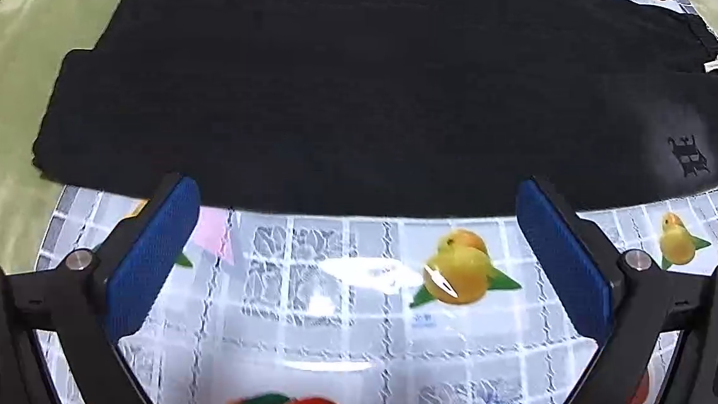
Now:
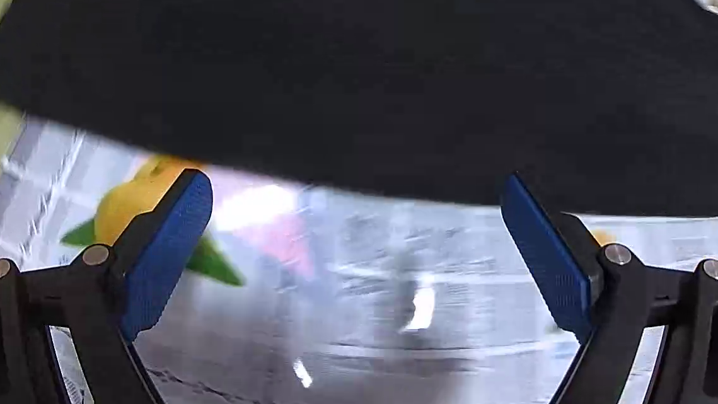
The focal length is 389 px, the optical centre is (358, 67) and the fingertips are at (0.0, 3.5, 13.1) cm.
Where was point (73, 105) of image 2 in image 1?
[103, 173]
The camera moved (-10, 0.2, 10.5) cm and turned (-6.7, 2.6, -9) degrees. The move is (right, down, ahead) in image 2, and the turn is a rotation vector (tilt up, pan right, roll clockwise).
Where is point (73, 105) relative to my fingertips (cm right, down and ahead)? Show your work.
Match in image 1: (103, 173)
Lens distortion: too large to triangulate
Estimated depth ≈ 16.1 cm
Right of the camera ≈ -14.8 cm
Down from the camera ≈ 2.0 cm
From the fingertips = (right, down, depth) - fingertips = (-14.8, 2.0, 16.1) - (0.0, 3.5, 13.1) = (-14.8, -1.5, 3.0) cm
Between the fingers? no
